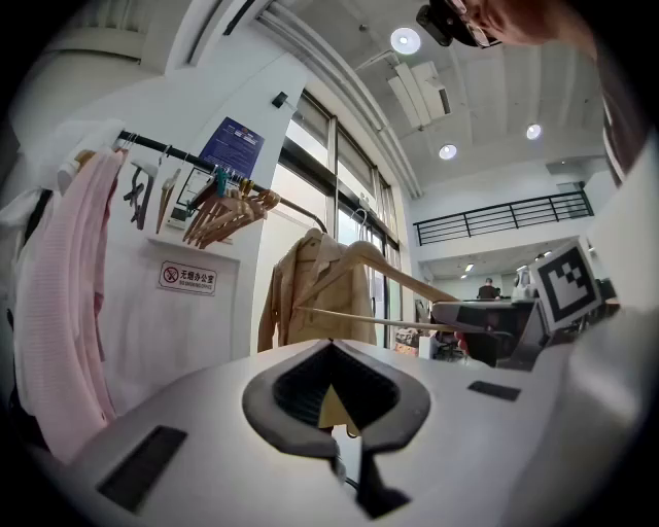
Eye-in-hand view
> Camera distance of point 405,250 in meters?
The depth of point 405,250 is 3.38 m.
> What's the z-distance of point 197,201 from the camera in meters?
Point 197,201 sits 0.40 m from the camera.
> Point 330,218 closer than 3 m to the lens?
Yes.
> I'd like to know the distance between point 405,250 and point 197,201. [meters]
distance from point 405,250 to point 197,201 is roughly 3.70 m
